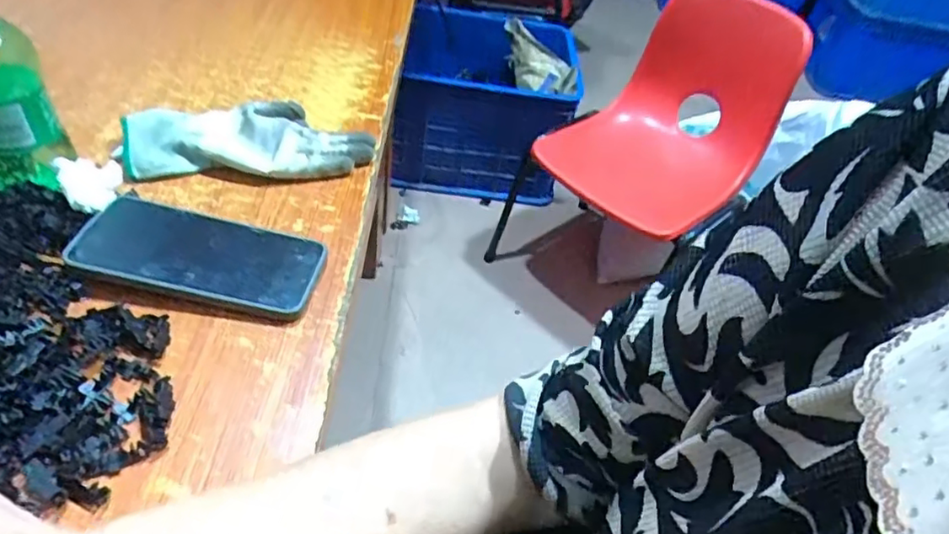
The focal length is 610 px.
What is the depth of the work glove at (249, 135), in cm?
54.8
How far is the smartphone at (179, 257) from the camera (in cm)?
43.8
